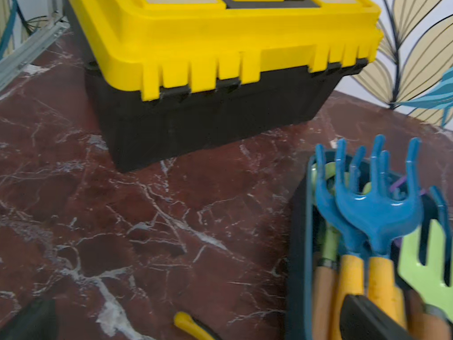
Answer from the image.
the yellow handle at (351,278) offset from gripper (L/R): Right by 5.1 inches.
the yellow-lidded black toolbox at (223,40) left/right of gripper: Right.
